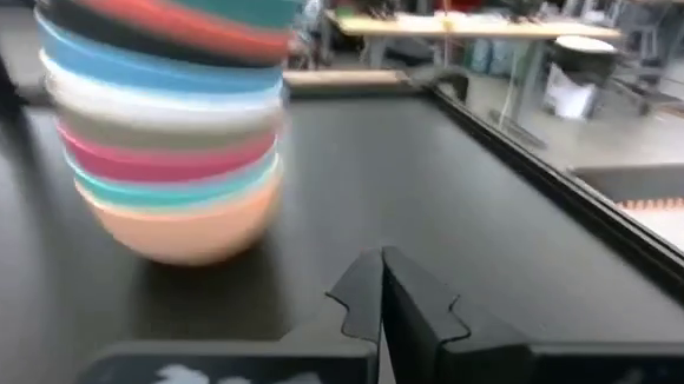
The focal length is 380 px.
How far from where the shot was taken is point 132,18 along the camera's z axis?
188 millimetres

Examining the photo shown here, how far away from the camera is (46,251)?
306 millimetres

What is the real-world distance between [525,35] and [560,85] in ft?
2.316

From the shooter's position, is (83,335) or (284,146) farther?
(284,146)

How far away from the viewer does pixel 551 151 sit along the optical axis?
7.408 ft

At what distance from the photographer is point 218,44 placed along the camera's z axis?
0.204 meters

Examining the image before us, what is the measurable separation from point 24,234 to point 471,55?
3.780 metres

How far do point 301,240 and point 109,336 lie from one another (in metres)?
0.154

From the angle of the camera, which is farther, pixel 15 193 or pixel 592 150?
pixel 592 150

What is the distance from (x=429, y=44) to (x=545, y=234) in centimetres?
268.5

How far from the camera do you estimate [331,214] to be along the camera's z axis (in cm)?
36.6

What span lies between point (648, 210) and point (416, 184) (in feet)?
6.194

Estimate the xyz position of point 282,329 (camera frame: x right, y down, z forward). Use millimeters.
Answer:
(-39, 91, 251)

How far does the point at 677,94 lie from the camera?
305.4cm

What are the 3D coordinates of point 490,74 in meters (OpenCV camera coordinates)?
(1.368, -1.084, 3.542)

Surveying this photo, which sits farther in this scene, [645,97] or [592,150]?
[645,97]

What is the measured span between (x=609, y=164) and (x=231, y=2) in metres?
2.492

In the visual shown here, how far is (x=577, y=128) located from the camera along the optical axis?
8.439 feet

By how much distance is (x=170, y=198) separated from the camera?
0.774ft

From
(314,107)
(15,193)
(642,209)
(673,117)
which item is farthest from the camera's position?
(673,117)

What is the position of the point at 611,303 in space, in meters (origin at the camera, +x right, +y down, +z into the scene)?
(0.199, 0.082, 0.281)

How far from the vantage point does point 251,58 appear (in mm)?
218

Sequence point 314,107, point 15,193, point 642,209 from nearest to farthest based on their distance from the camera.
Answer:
point 15,193 < point 314,107 < point 642,209
